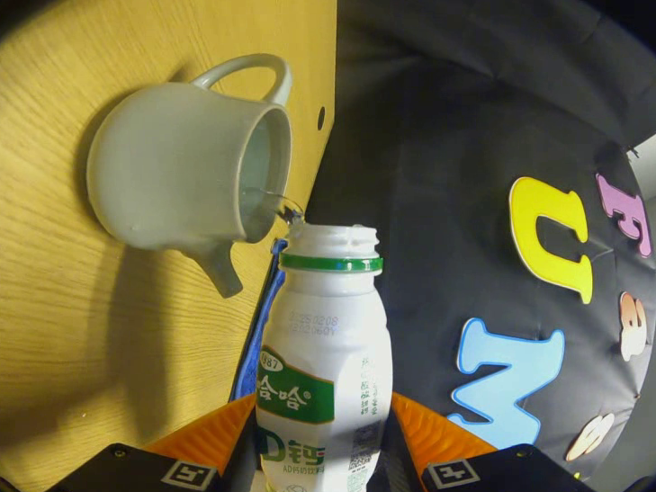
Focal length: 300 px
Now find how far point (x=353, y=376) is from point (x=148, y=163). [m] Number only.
0.100

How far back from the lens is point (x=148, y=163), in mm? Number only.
69

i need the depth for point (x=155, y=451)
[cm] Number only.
6.1

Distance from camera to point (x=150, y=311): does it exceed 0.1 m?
Yes

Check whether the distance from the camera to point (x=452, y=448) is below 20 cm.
Yes

